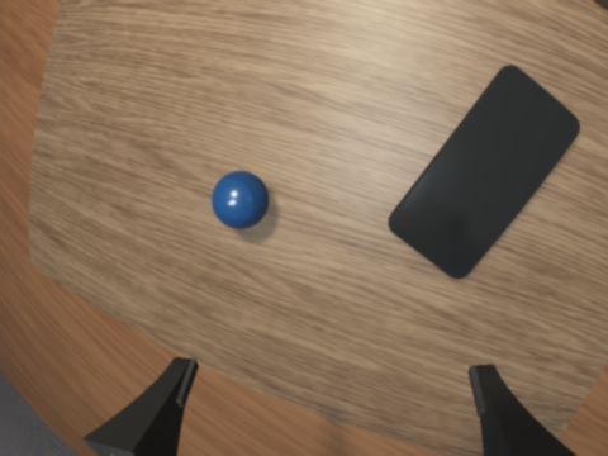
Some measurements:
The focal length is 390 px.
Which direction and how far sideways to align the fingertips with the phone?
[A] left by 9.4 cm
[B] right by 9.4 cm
B
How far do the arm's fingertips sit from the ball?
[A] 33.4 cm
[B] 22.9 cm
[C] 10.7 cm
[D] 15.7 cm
D
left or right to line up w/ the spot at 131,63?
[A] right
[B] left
B
